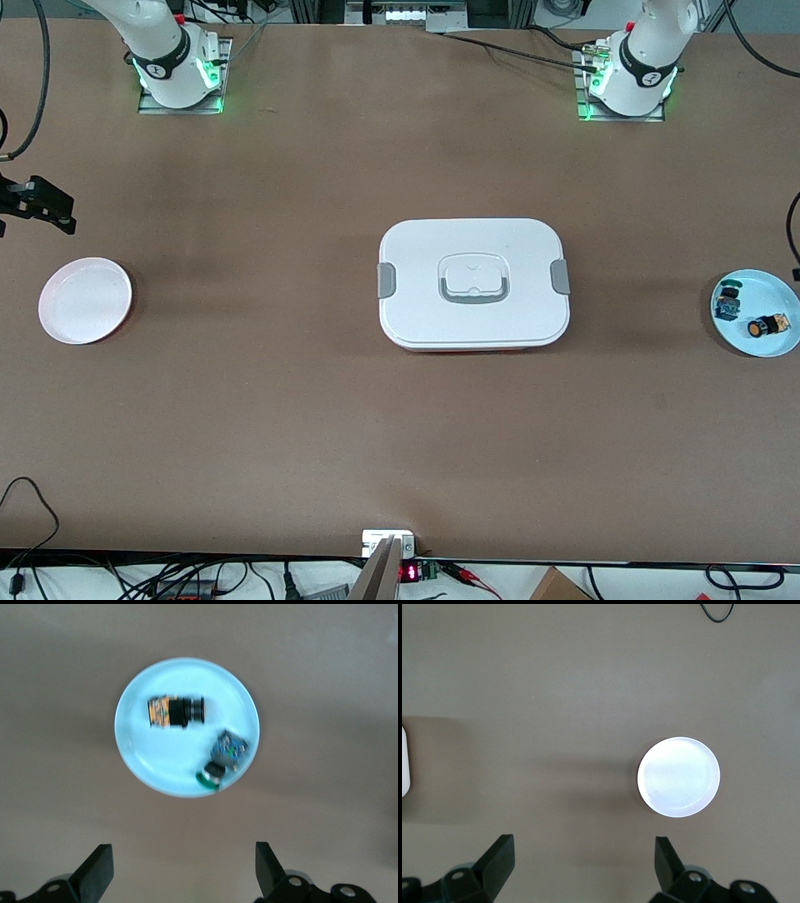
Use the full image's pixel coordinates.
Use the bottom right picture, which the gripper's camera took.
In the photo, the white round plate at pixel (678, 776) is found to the right of the gripper.
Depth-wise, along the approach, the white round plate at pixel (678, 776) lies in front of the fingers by 386 millimetres.
